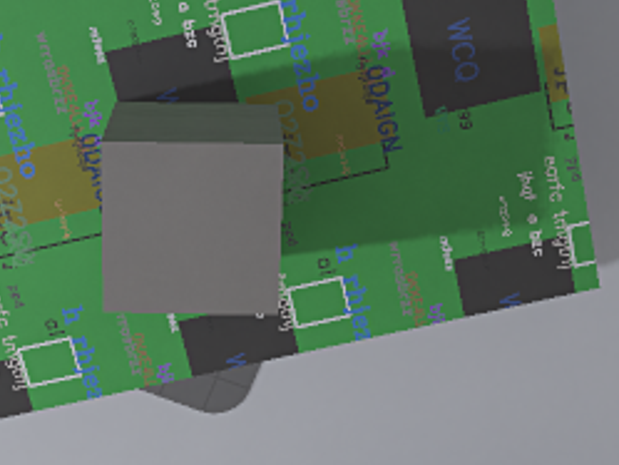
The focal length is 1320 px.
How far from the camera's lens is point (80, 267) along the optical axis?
34.0 cm

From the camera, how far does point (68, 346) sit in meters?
0.347

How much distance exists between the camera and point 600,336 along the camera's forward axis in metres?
0.390

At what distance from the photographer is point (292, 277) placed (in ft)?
1.130

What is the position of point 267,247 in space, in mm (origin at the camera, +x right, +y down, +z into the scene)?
(-10, 3, 299)

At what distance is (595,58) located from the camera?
36.4cm

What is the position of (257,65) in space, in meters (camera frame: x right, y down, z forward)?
(-0.013, -0.041, 0.327)

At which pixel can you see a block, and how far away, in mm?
(192, 207), 295 mm

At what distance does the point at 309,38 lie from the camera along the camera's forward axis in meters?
0.325

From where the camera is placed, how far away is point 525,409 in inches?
15.57

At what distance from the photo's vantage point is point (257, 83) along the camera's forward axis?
0.328 m
